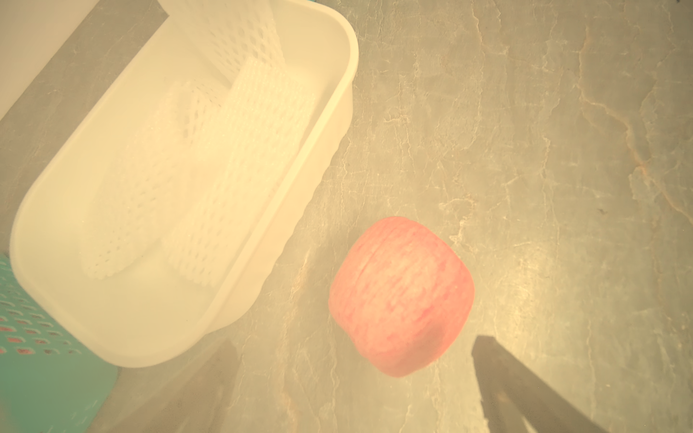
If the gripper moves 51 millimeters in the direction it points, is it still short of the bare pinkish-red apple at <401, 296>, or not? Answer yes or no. No.
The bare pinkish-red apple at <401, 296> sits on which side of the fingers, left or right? Right for the bare pinkish-red apple at <401, 296>.
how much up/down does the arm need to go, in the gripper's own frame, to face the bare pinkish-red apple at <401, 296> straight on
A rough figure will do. 6 millimeters up in the tool frame.
